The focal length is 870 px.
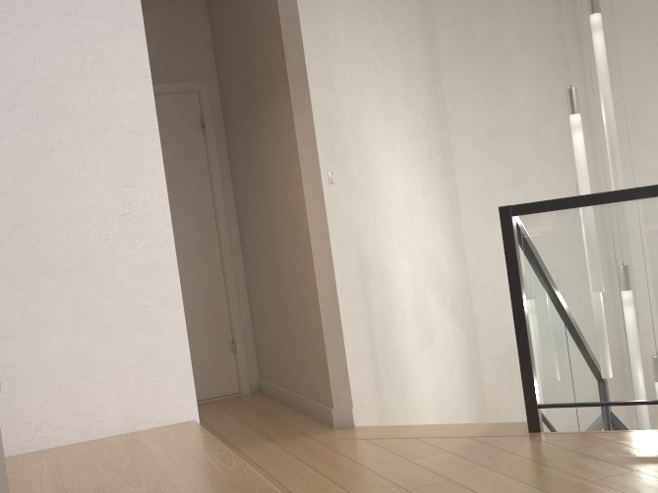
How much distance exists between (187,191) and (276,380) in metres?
1.40

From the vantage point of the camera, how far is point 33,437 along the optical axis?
1.10 m

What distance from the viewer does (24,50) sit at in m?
1.11

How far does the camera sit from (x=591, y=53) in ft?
22.0

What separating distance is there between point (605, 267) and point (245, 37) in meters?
2.54

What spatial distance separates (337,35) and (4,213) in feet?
12.8

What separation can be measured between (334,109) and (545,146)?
8.57ft

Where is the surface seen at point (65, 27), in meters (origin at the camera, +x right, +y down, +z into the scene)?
(-0.34, -0.29, 1.13)

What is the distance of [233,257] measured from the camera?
19.2 ft

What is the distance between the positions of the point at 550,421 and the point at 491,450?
0.59 m

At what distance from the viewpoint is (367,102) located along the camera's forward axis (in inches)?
200

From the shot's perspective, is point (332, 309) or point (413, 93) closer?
point (332, 309)

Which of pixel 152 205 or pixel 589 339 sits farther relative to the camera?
pixel 589 339

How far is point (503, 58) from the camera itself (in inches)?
260

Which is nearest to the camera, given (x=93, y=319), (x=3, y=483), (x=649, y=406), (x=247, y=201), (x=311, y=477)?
(x=3, y=483)

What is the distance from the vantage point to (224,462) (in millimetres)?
911

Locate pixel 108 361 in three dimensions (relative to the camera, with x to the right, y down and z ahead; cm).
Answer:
(-29, 15, 114)

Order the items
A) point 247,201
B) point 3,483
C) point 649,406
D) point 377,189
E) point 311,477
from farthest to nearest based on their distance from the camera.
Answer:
point 649,406
point 247,201
point 377,189
point 311,477
point 3,483

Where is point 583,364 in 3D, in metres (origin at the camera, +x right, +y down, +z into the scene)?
(1.09, 0.51, 3.74)

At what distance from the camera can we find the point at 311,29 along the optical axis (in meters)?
4.50

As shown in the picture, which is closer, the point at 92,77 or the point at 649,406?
the point at 92,77

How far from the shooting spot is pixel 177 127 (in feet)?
18.9

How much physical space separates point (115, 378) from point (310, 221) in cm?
333
